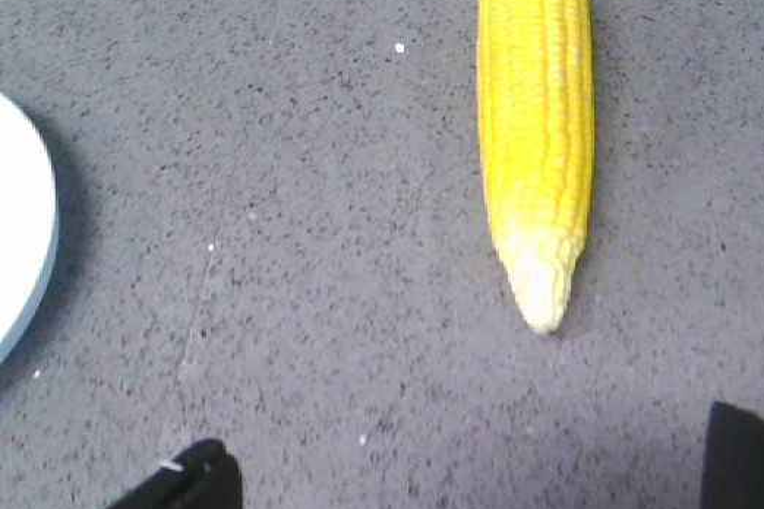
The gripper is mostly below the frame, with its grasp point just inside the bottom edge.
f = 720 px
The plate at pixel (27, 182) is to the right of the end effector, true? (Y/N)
N
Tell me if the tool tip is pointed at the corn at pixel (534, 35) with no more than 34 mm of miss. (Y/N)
N
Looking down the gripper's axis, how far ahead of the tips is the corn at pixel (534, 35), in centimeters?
21.4 cm or so.
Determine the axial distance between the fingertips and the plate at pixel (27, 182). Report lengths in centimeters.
Close to 20.3 cm.
